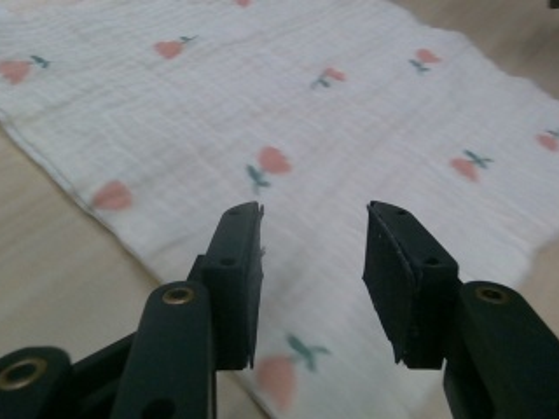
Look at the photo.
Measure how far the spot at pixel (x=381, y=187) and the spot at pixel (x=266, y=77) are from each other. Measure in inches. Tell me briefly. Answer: About 3.8 inches apart.
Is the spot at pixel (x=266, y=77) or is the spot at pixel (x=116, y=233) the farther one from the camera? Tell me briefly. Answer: The spot at pixel (x=266, y=77) is deeper.
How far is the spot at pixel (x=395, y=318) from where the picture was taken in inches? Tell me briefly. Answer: 3.2 inches.
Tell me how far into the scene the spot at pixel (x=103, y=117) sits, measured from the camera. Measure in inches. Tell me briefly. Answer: Looks like 7.3 inches.
